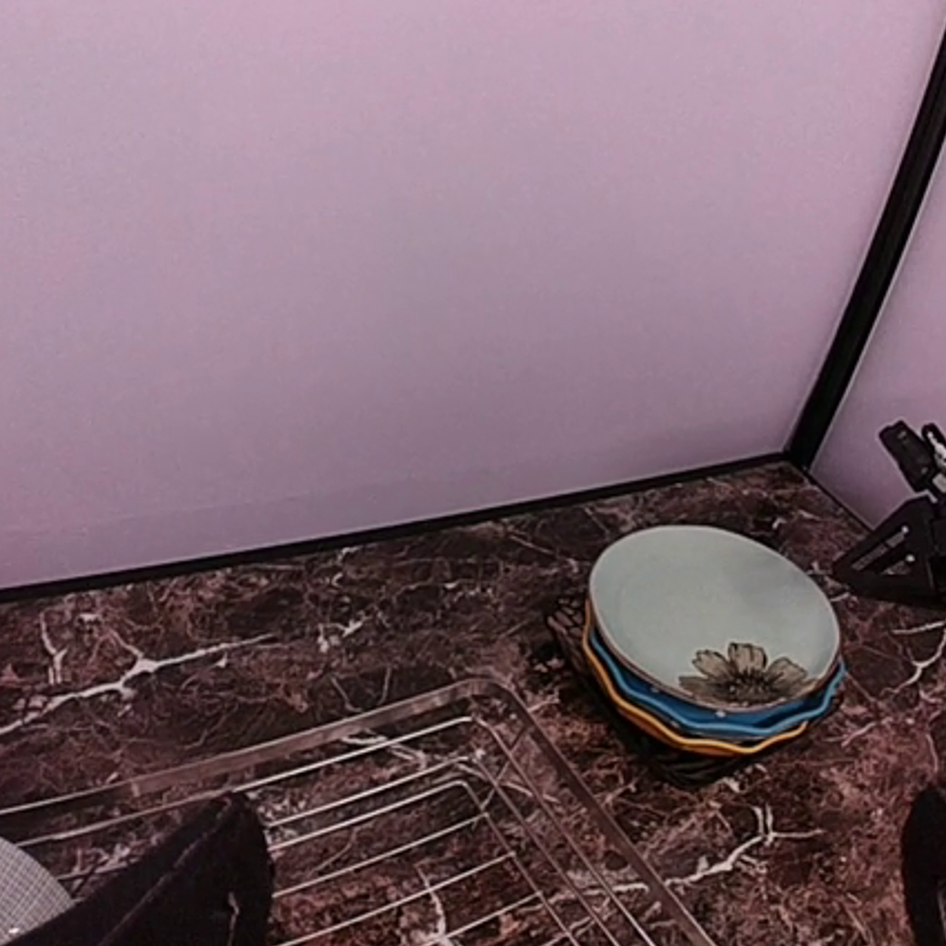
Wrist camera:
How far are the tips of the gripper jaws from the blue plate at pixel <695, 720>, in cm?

41.3

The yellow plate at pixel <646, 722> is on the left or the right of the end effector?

right

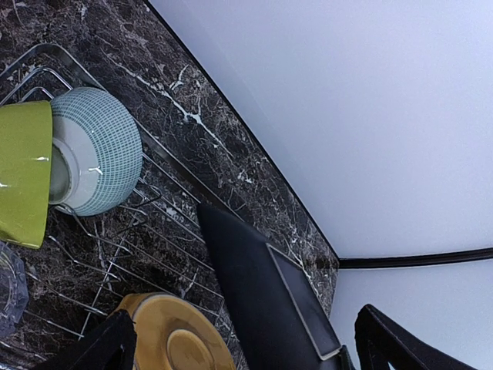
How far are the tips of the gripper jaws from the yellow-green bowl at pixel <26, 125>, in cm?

16.6

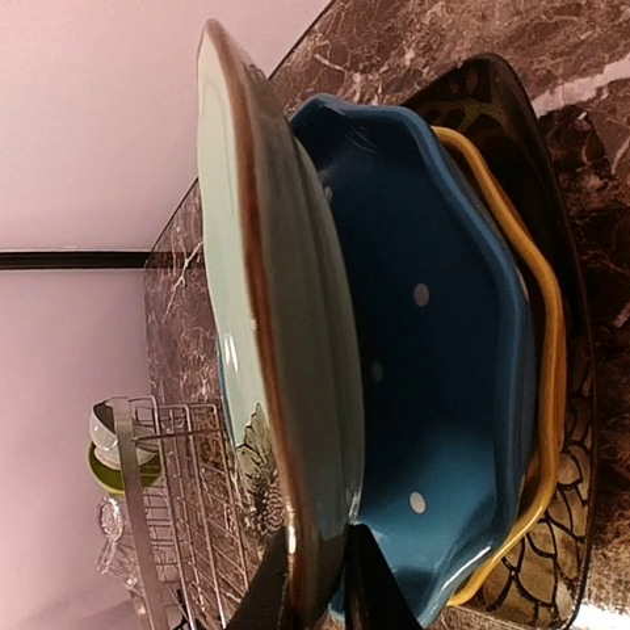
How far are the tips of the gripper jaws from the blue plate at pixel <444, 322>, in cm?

6.3

